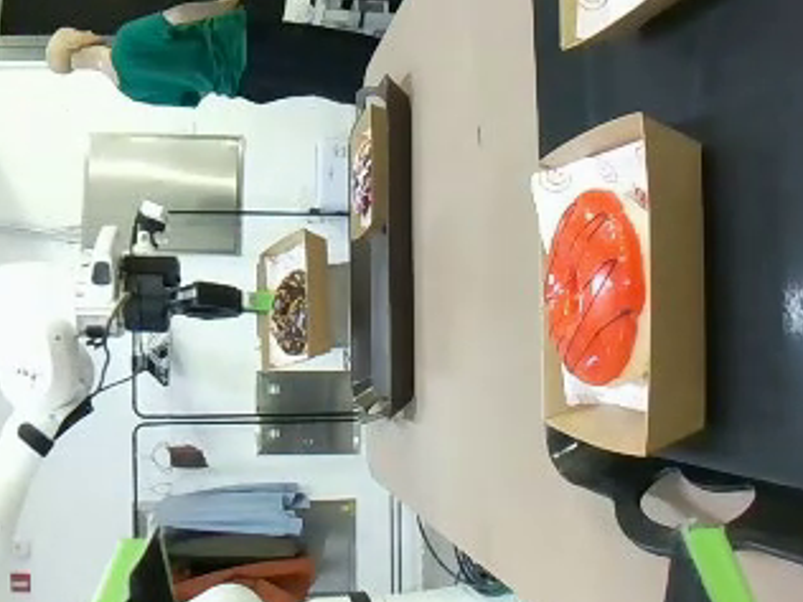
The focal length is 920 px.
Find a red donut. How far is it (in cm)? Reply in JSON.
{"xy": [595, 262], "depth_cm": 40.8}
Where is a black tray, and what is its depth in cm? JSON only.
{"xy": [771, 64], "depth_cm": 32.7}
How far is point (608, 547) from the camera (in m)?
0.476
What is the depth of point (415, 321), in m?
0.961
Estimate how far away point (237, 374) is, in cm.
428.5
